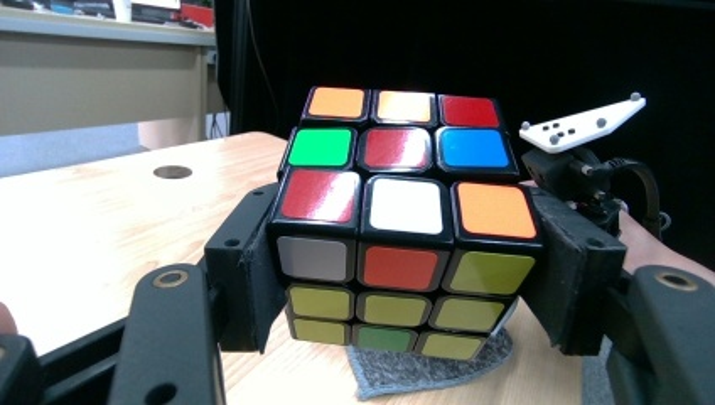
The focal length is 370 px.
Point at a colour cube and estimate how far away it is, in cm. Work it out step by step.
Position in the image: (405, 232)
Opposite edges: (272, 211), (540, 234)
Size in pixels = √((540 − 272)² + (234 − 211)²) = 269 px
Real size ≈ 6.1 cm
Depth = focal length × real size ÷ size in pixels = 370 × 6.1 ÷ 269 = 8.4 cm
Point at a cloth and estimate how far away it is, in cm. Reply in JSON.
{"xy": [390, 372], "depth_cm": 25.9}
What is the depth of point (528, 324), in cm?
33.6
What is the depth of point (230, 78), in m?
1.510
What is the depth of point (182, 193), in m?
0.445
